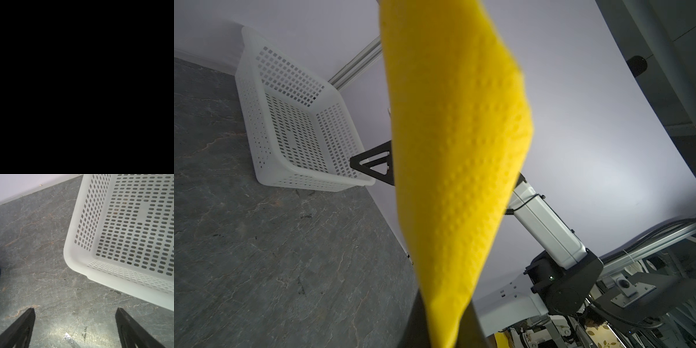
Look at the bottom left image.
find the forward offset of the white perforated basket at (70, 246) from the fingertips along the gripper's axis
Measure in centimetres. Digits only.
12.2
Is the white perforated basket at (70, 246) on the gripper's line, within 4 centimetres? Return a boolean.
True
